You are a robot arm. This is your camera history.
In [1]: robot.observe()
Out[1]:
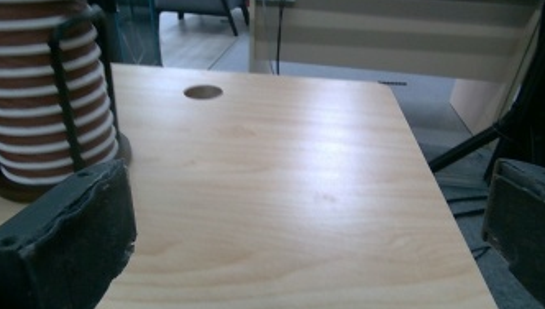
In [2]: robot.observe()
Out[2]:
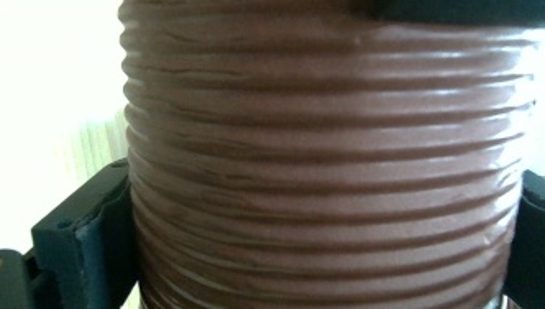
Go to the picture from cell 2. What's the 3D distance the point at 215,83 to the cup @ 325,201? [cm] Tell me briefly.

Just about 2 centimeters.

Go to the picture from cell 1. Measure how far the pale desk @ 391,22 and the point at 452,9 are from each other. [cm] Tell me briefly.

Around 24 centimeters.

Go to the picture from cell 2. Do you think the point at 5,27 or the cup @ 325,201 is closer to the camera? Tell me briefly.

Going with the cup @ 325,201.

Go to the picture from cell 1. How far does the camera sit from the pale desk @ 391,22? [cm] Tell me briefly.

151 centimeters from the camera.

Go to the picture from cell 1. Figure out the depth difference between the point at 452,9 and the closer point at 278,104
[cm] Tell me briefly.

Something like 101 centimeters.

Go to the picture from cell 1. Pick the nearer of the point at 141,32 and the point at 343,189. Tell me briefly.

Closer: the point at 343,189

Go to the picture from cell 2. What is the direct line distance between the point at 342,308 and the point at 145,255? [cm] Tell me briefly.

Close to 4 centimeters.

